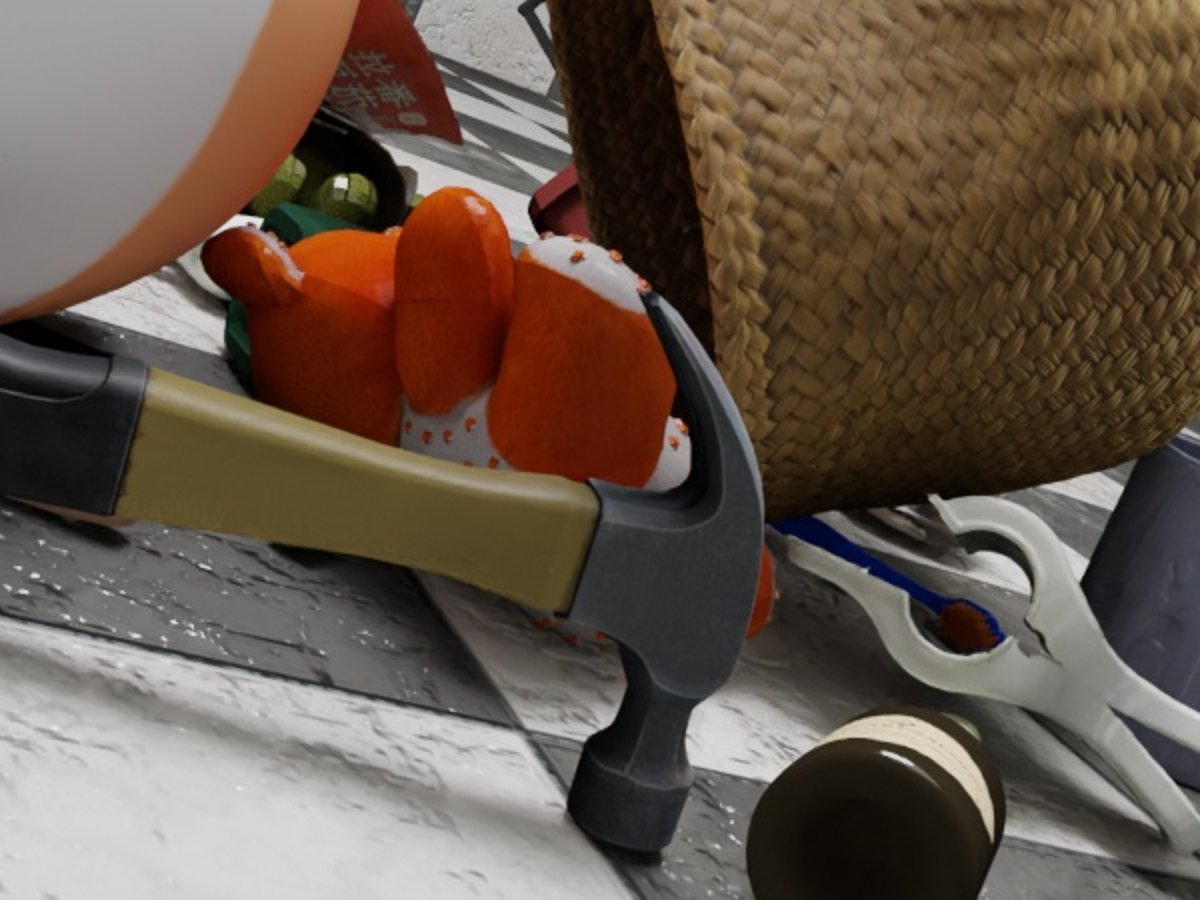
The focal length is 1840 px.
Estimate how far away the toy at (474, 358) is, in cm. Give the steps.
Edges: (211, 282), (664, 348)
Actual size ≈ 13.5 cm
Size in the image = √((664 - 211)² + (348 - 282)²) = 458 px
Distance from the camera = focal length × actual size / size in the image = 1840 × 13.5 / 458 = 54.2 cm
